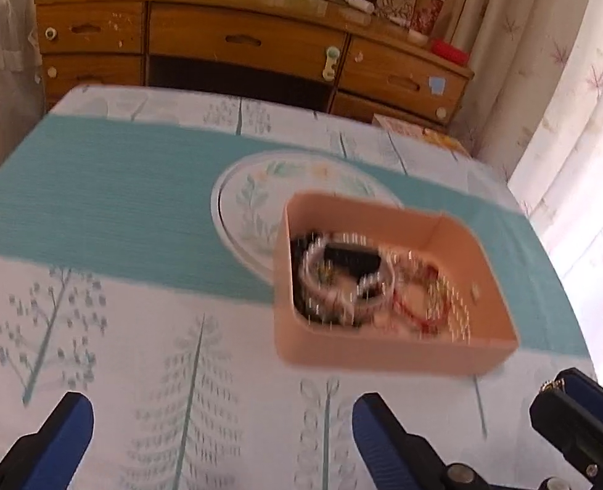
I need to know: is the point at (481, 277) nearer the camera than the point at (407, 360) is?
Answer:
no
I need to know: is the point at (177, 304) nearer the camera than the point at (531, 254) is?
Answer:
yes
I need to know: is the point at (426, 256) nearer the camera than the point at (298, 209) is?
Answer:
no
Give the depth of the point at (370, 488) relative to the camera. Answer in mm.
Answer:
191
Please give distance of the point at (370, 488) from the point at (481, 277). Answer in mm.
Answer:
191
